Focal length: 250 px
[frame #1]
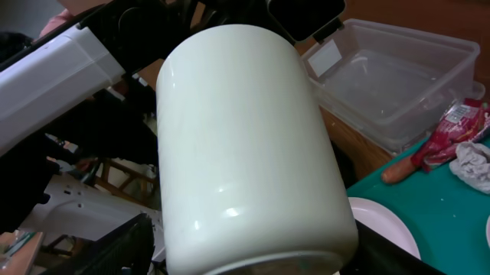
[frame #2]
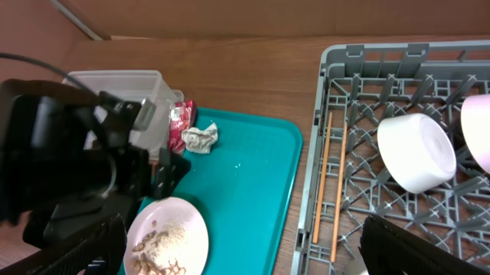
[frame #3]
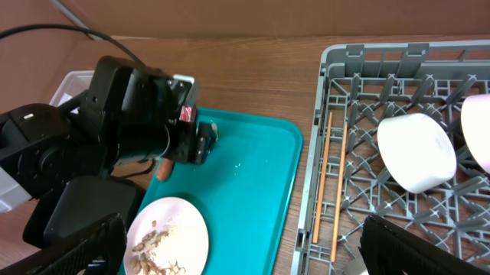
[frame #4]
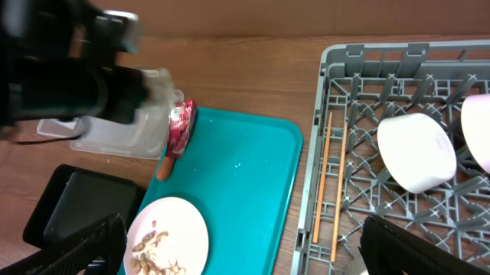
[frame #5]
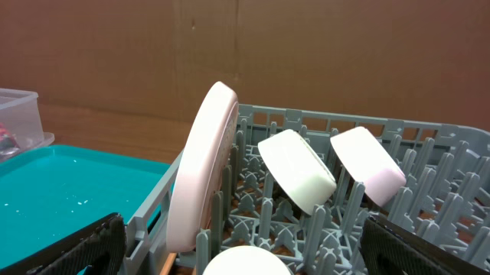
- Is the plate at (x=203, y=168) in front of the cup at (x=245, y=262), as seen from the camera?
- No
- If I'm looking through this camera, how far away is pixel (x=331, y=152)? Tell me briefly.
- 43.9cm.
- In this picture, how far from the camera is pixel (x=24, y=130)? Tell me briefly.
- About 45.6cm.
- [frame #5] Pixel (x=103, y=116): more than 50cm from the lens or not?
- Yes
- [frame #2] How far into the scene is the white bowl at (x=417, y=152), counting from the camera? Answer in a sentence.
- It's 32.4cm away.
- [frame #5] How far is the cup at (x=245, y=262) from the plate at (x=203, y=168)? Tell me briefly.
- Around 7.0cm, point to point.
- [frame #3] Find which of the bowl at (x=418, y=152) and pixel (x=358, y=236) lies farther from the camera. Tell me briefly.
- Pixel (x=358, y=236), by depth.
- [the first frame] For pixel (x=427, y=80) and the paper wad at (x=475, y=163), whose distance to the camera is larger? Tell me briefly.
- Probably pixel (x=427, y=80).
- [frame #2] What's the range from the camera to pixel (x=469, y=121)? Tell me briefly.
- About 33.1cm from the camera.
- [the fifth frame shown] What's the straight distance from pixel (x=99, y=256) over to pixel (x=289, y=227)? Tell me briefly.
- approx 26.0cm
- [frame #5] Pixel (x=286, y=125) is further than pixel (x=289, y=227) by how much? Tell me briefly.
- Around 18.0cm, I think.
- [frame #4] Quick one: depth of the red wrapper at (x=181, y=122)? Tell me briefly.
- About 57.0cm from the camera.
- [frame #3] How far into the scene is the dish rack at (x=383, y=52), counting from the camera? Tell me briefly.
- Looks like 42.3cm.
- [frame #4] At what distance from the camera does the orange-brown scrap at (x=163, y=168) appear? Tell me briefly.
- Depth: 54.1cm.
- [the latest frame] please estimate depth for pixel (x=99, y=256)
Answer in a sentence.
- It's roughly 7.9cm from the lens.
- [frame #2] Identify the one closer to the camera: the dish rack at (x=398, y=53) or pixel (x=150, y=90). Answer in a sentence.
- The dish rack at (x=398, y=53) is closer.
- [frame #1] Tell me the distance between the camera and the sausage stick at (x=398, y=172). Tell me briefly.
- Roughly 39.6cm.
